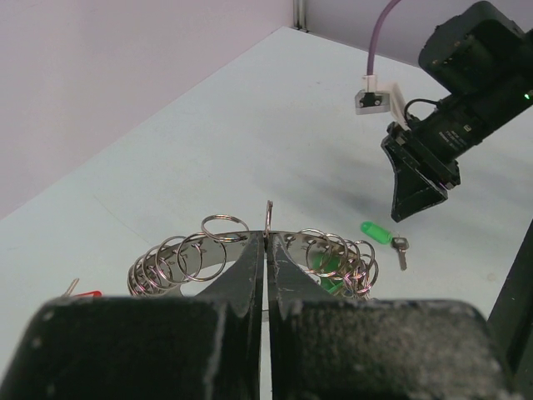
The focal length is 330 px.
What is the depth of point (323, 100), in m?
0.692
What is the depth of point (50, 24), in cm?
49.6
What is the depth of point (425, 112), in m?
0.639
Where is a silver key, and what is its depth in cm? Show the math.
Location: (400, 243)
Opposite edges: (400, 237), (400, 265)
Apparent size = 265 - 237 = 28 px
Physical size ≈ 4.1 cm
Depth = focal length · physical size / apparent size = 330 · 4.1 / 28 = 48.3 cm
